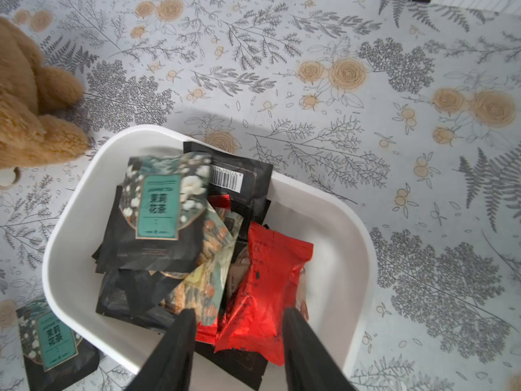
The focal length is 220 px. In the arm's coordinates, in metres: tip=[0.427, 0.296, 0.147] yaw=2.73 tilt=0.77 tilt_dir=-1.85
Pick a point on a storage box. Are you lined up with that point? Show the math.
Storage box: pixel (72, 237)
Going straight down, the gripper lands at: (251, 301)
Error right in the image ≈ -0.160 m
Error up in the image ≈ 0.044 m
Image right, in the arm's axes = (cos(yaw), sin(yaw)) = (cos(2.73), sin(2.73)) = (-0.916, 0.400)
Image up, in the arm's axes = (-sin(yaw), cos(yaw)) = (-0.400, -0.916)
Move = error right × image right + error up × image up = -0.160 × (-0.916, 0.400) + 0.044 × (-0.400, -0.916) = (0.129, -0.104) m
Goal = tip + move = (0.427, 0.296) + (0.129, -0.104) = (0.556, 0.192) m
Distance to move = √(0.129² + (-0.104)²) = 0.166 m
Lined up (within 0.02 m)? 0.166 ≥ 0.02, so no
